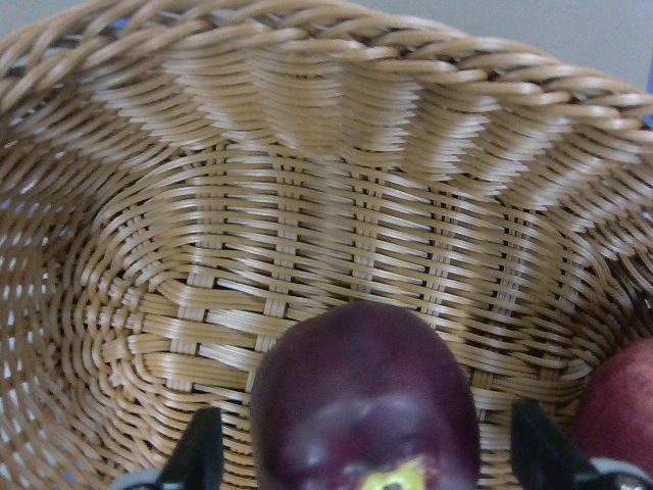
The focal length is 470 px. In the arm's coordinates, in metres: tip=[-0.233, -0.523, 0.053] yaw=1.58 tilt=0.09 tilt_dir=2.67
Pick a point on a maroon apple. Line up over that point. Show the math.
Maroon apple: pixel (613, 426)
Going straight down, the gripper lands at: (363, 415)
Error right in the image ~ 0.090 m
Error up in the image ~ -0.009 m
Image right, in the arm's axes = (cos(yaw), sin(yaw)) = (cos(1.58), sin(1.58)) = (-0.009, 1.000)
Image up, in the arm's axes = (-sin(yaw), cos(yaw)) = (-1.000, -0.009)
Move = error right * image right + error up * image up = 0.090 * (-0.009, 1.000) + (-0.009) * (-1.000, -0.009) = (0.008, 0.090) m
New position = tip + move = (-0.233, -0.523) + (0.008, 0.090) = (-0.225, -0.433) m
Distance to move = sqrt(0.008**2 + 0.090**2) = 0.090 m
Lined up already (within 0.02 m)? 0.090 >= 0.02, so no
